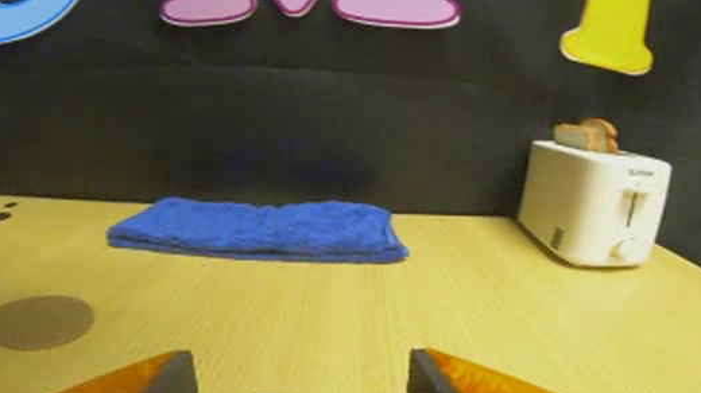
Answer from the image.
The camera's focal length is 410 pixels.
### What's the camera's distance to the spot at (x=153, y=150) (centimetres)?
54.5 centimetres.

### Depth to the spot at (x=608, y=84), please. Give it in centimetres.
52.2 centimetres.

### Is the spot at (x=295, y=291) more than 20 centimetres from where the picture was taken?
Yes.

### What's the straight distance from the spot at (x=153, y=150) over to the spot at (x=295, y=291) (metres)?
0.354 metres.

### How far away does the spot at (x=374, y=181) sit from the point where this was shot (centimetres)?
59.2 centimetres.

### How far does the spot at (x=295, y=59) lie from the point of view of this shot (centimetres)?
49.7 centimetres.

